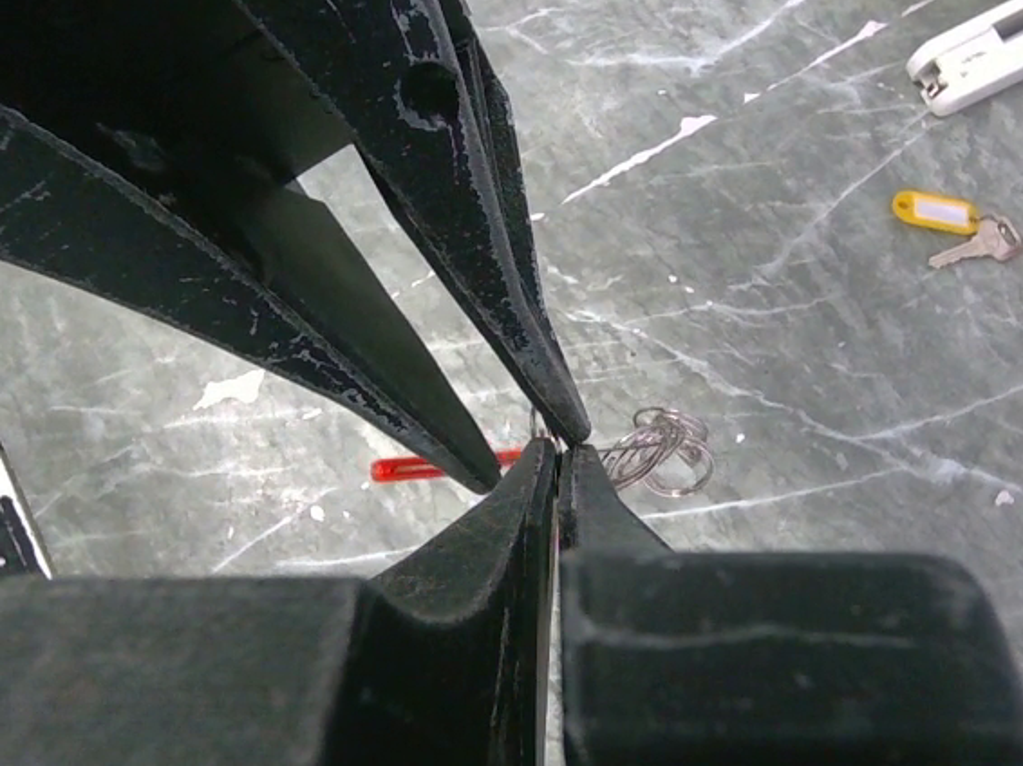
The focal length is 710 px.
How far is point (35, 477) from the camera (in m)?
0.377
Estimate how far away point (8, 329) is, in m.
0.390
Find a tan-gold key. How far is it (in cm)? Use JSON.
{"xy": [998, 241], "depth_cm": 39.0}
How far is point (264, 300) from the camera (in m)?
0.105
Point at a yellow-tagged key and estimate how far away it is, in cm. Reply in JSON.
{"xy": [917, 208], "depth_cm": 38.8}
